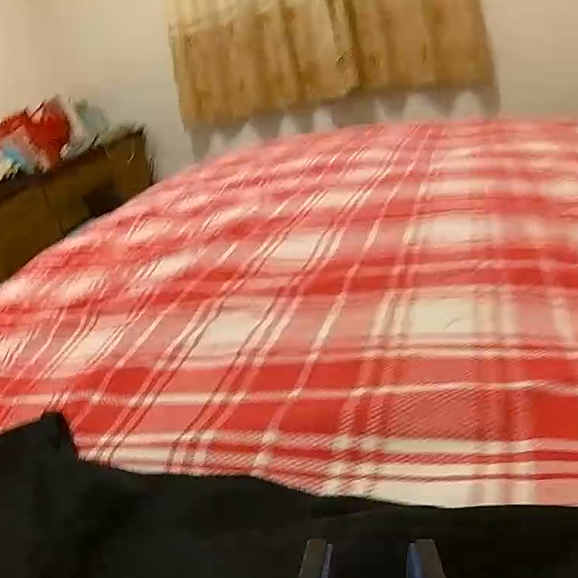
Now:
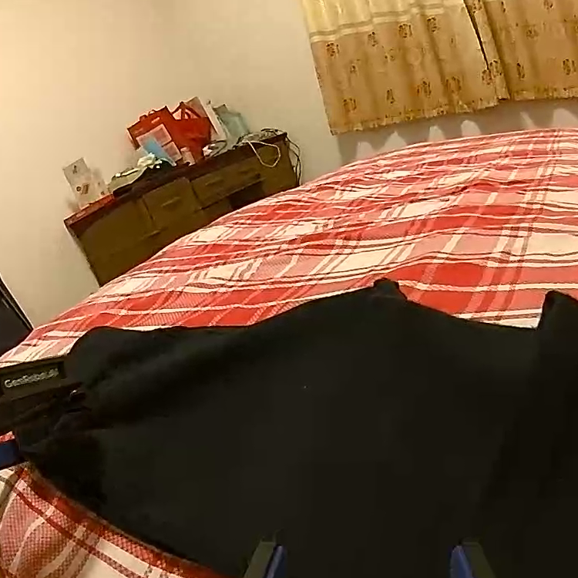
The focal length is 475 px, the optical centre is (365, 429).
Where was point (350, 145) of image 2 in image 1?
[202, 137]
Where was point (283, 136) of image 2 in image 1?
[139, 132]
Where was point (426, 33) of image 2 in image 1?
[284, 23]
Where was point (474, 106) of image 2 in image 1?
[325, 96]
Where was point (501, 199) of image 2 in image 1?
[230, 257]
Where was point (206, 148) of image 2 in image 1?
[64, 149]
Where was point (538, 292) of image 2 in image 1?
[160, 412]
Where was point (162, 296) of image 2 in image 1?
out of view
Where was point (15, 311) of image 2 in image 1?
out of view
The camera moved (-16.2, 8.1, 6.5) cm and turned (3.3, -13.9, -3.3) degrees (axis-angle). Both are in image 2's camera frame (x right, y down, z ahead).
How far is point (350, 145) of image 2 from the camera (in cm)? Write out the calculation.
Match in image 1: (202, 137)
Lens distortion: too large to triangulate
Depth by eye ~ 225.9 cm
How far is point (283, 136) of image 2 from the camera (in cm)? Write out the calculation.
Match in image 1: (139, 132)
Lens distortion: too large to triangulate
Depth by eye ~ 228.0 cm
